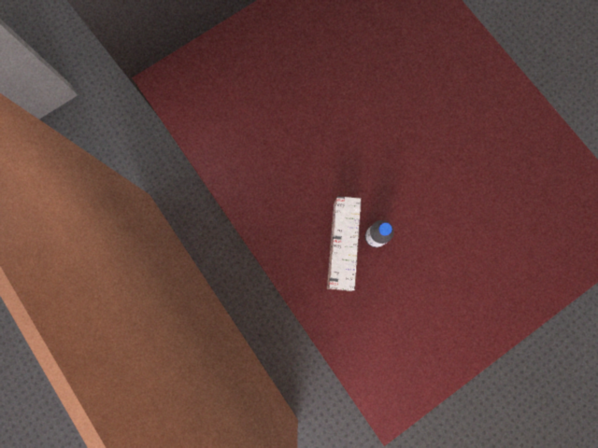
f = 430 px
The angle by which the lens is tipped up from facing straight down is 10 deg.
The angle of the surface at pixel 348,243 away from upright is 90 deg.
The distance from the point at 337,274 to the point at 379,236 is 14.7cm.
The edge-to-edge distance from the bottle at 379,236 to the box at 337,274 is 3.2cm.
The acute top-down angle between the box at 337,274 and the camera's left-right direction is 85 deg.
